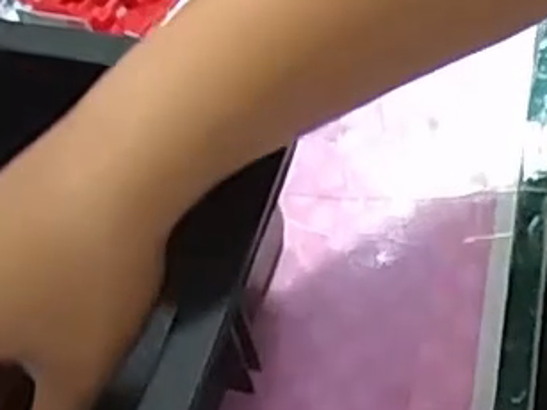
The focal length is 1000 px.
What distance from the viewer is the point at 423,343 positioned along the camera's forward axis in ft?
1.369

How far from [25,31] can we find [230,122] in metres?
0.130

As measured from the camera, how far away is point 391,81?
346mm

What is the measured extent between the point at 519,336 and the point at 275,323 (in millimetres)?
102

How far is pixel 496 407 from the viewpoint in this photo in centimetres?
39.5

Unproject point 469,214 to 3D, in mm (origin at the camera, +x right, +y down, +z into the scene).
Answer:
(88, 4, 443)

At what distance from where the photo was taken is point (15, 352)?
336mm

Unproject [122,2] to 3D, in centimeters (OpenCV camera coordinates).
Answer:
(-7.9, -10.5, 51.6)

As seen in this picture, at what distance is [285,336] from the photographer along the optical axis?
42.8 centimetres

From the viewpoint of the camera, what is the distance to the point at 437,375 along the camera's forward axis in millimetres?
410

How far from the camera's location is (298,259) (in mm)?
446

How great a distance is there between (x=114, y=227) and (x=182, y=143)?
35mm

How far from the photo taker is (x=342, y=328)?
0.426m

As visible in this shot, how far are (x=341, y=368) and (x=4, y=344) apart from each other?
0.144 metres

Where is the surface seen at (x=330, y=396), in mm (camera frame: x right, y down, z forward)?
(23, 77, 411)

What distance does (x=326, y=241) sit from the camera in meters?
0.449
